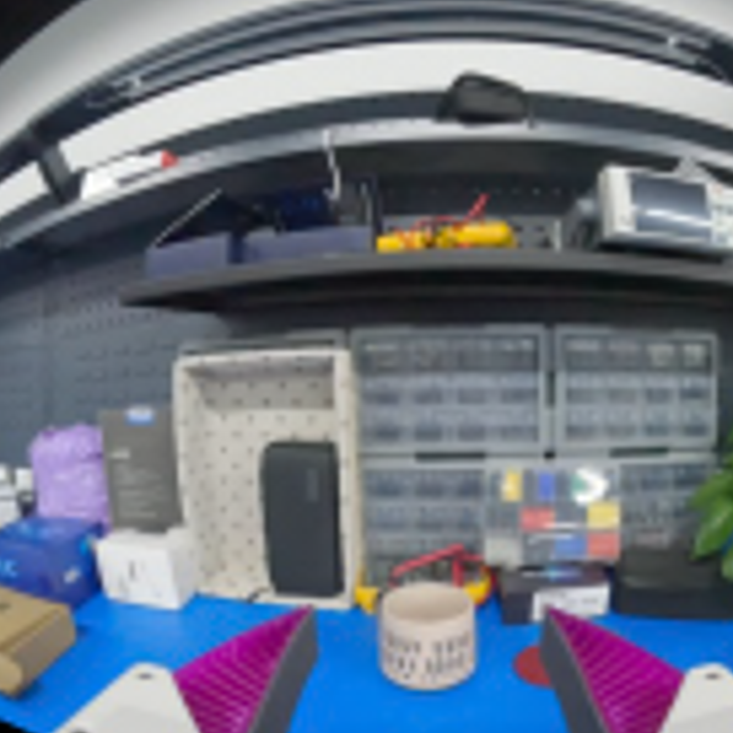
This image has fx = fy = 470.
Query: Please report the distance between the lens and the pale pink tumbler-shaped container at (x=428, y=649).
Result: 37.3 cm
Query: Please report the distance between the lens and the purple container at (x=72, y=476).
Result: 68.1 cm
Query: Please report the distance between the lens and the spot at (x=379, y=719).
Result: 34.5 cm
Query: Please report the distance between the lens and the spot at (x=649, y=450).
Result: 59.6 cm
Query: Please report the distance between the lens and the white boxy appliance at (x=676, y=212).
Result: 42.9 cm
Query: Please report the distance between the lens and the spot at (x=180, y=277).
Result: 58.3 cm
